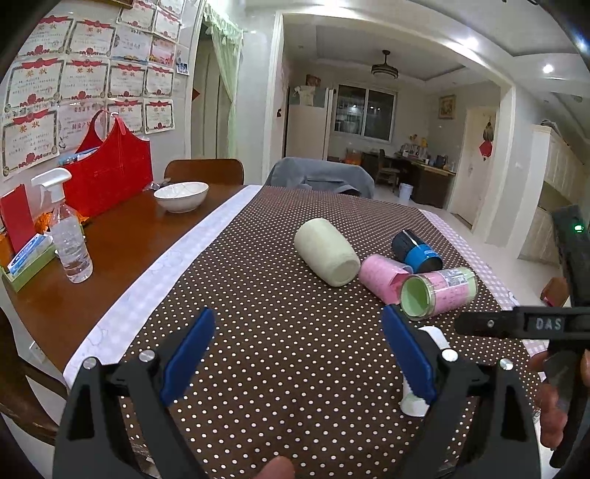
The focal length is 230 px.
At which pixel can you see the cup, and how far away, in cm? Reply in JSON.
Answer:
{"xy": [415, 406], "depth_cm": 16.2}

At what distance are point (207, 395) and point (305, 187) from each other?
0.926m

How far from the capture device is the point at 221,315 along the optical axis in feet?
0.923

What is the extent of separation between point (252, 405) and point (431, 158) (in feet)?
16.781

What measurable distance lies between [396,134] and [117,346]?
18.022ft

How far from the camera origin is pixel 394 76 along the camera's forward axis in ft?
8.970

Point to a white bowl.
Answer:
(181, 196)

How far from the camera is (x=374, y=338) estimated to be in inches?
10.53

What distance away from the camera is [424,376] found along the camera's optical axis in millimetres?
64

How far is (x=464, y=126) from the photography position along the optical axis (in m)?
2.711

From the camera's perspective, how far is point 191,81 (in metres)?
1.150

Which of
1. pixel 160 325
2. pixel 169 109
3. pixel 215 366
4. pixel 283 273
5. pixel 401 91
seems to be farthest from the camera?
pixel 401 91

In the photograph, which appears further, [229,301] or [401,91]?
[401,91]

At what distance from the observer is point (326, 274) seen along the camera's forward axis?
33.0cm

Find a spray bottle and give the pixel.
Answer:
(68, 232)

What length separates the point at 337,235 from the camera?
359 millimetres

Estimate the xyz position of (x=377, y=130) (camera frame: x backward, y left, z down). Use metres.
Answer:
(-4.374, -1.805, -2.596)

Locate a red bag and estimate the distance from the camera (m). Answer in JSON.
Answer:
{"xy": [111, 173], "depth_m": 0.567}

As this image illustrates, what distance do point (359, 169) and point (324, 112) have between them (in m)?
2.984

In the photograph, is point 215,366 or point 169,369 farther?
point 215,366

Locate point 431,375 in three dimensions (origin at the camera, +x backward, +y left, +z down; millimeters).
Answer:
(-61, -48, 46)
